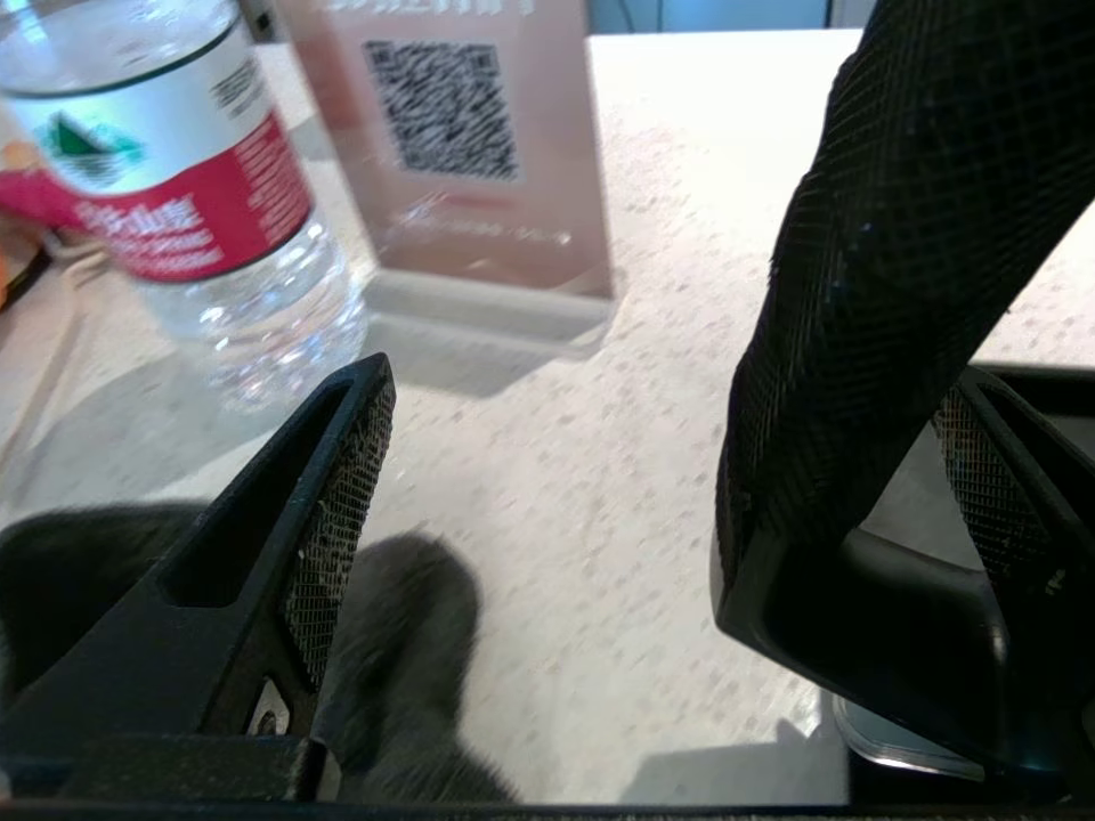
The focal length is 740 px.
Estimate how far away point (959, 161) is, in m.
0.055
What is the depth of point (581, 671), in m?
0.194
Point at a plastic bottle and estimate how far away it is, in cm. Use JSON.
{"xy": [126, 78], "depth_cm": 17.5}
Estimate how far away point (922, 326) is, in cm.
6.5
